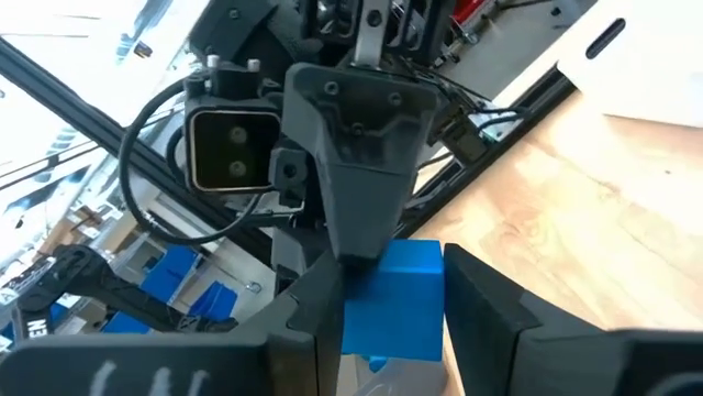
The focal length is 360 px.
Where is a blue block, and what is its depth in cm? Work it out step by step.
Pixel: (393, 304)
Opposite edges: (392, 356), (396, 240)
Apparent span = sqrt((396 - 392)**2 + (356 - 240)**2) = 116 px
Real span ~ 3.4 cm
Depth = focal length * real span / apparent span = 360 * 3.4 / 116 = 10.6 cm
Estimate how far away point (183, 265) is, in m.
3.56
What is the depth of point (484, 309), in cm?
7.2
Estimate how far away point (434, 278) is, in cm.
9.7
